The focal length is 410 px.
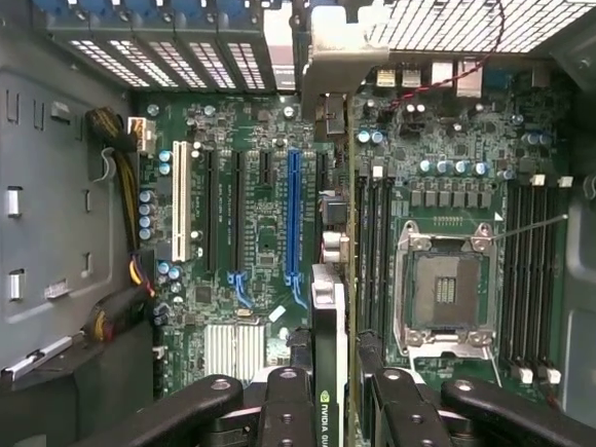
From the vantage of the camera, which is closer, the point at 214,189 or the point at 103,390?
the point at 103,390

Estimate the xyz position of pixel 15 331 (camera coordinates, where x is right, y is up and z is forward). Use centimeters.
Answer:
(-13.1, -5.0, 19.0)

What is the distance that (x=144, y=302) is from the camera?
270 mm

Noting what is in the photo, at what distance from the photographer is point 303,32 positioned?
19.2 centimetres

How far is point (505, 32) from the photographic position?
0.750 feet

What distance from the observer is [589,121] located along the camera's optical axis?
11.00 inches

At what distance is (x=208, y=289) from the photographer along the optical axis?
0.306m

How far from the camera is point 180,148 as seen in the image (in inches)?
11.45

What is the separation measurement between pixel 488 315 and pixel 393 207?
111 mm

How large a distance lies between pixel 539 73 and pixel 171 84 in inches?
10.07

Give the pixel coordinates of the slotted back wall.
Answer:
[187,63]

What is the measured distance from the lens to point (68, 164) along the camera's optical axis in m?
0.229

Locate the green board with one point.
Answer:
(257,244)

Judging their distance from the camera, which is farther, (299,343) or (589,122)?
(589,122)

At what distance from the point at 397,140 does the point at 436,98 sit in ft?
0.136

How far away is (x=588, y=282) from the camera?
280 millimetres

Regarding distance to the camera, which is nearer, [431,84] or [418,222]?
[431,84]

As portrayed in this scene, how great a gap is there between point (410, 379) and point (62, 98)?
0.223m

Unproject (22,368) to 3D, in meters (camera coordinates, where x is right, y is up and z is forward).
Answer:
(-0.128, -0.067, 0.190)

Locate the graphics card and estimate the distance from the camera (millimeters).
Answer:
[328,380], 134 millimeters
